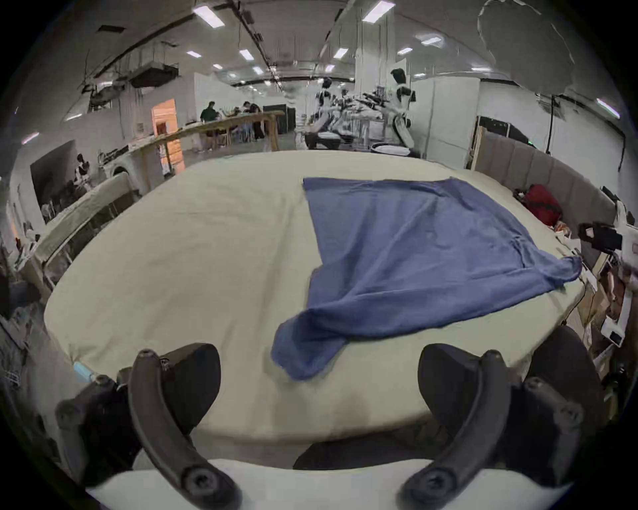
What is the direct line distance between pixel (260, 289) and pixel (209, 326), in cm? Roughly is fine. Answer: Approx. 7 centimetres.
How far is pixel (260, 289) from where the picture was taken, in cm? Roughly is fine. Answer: Approx. 20 centimetres.
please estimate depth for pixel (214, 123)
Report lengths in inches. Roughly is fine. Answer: Approx. 50 inches.
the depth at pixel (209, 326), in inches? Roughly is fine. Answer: Approx. 6 inches.
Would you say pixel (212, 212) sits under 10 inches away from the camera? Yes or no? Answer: No.
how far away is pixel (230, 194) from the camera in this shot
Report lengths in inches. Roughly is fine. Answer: Approx. 17 inches.
